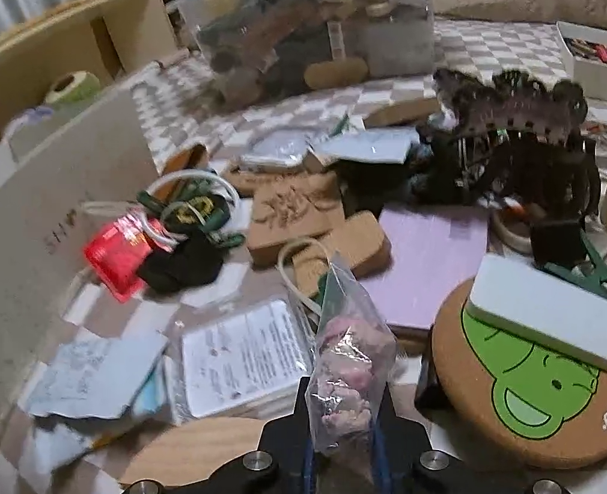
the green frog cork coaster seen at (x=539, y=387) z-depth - 0.104 metres.
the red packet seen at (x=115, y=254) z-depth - 0.261 metres.
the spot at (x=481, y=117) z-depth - 0.176 metres.
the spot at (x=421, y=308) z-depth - 0.160 metres.
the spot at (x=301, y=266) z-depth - 0.208 metres.
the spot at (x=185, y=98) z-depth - 0.626 metres.
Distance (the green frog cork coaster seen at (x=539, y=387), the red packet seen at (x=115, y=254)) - 0.281 metres.
